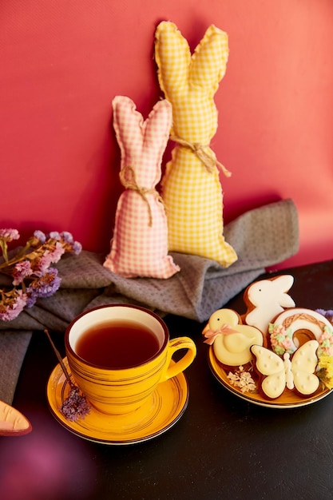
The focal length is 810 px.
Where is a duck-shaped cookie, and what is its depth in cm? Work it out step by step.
Position in the image: (231, 338)
Edge pixels: (212, 315), (251, 360)
Size in the image = √((251 - 212)² + (360 - 315)²) = 60 px
Physical size ≈ 6.4 cm
Distance from the camera = focal length × physical size / size in the image = 810 × 6.4 / 60 = 86.4 cm
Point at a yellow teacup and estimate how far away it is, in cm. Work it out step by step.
Position in the image: (122, 355)
Edge pixels: (66, 354), (194, 357)
Size in the image = √((194 - 66)² + (357 - 354)²) = 128 px
Physical size ≈ 12.6 cm
Distance from the camera = focal length × physical size / size in the image = 810 × 12.6 / 128 = 79.7 cm
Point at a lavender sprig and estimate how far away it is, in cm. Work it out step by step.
Position in the image: (74, 394)
Edge pixels: (46, 329), (79, 418)
Size in the image = √((79 - 46)² + (418 - 329)²) = 95 px
Physical size ≈ 9.4 cm
Distance from the camera = focal length × physical size / size in the image = 810 × 9.4 / 95 = 80.1 cm
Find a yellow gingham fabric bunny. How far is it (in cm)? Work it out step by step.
Position in the image: (193, 140)
Edge pixels: (172, 23), (203, 255)
Size in the image = √((203 - 172)² + (255 - 23)²) = 234 px
Physical size ≈ 29.0 cm
Distance from the camera = focal length × physical size / size in the image = 810 × 29.0 / 234 = 100.4 cm
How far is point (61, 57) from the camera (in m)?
0.931
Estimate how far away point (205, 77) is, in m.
0.972
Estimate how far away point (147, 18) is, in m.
0.949
